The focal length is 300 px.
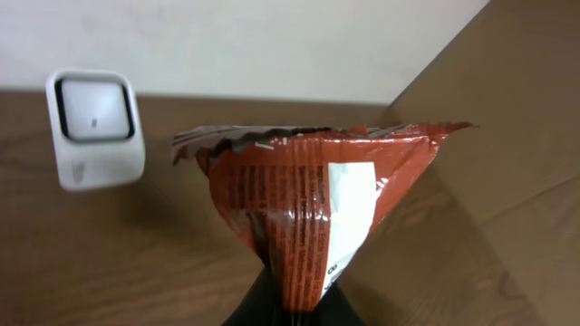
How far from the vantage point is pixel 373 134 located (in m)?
0.07

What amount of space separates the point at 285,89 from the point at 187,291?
1.421 ft

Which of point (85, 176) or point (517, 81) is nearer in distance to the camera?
point (85, 176)

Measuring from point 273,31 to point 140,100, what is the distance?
24.2 centimetres

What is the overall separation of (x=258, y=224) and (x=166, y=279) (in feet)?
1.09

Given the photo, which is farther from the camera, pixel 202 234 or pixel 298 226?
pixel 202 234

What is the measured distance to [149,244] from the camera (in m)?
0.35

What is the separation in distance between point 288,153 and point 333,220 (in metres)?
0.02

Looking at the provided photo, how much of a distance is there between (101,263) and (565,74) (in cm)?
88.5

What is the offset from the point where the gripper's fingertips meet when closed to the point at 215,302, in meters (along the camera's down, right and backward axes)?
(0.134, -0.092, -0.259)

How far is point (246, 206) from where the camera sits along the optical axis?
67 mm

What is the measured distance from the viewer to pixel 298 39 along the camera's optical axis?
52.2cm

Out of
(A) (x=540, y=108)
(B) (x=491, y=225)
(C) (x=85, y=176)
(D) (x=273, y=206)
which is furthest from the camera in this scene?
(B) (x=491, y=225)

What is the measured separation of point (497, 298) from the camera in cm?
62.7

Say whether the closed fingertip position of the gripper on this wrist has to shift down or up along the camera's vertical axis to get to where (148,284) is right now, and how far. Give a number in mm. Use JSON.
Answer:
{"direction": "down", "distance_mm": 104}

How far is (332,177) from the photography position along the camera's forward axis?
6.8 cm

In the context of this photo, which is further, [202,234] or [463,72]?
[463,72]

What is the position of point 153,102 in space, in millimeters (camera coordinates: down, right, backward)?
(-99, -224, -475)

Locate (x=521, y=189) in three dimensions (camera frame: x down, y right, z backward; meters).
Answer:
(0.061, 0.534, -0.678)

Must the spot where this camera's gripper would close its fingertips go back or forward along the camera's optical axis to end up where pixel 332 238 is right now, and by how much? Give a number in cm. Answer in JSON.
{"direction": "back", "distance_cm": 2.8}

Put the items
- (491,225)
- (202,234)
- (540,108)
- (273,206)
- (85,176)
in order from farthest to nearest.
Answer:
1. (491,225)
2. (540,108)
3. (202,234)
4. (85,176)
5. (273,206)

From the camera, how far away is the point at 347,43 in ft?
1.92

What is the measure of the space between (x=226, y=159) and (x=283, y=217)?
0.02m

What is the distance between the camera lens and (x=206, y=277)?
36.5cm

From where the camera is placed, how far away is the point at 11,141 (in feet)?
1.13

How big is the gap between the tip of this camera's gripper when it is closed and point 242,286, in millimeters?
318

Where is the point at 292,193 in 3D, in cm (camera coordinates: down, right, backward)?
(0.7, 0.0, -6.6)
